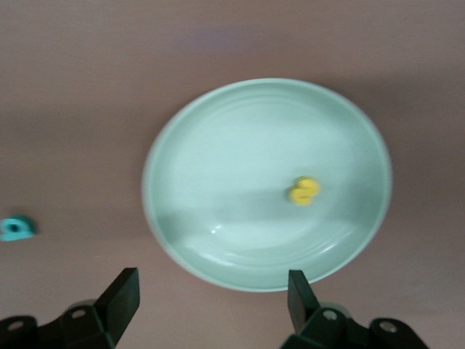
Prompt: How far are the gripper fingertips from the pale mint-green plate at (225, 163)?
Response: 4.1 in

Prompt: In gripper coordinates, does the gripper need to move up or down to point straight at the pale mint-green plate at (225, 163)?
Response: up

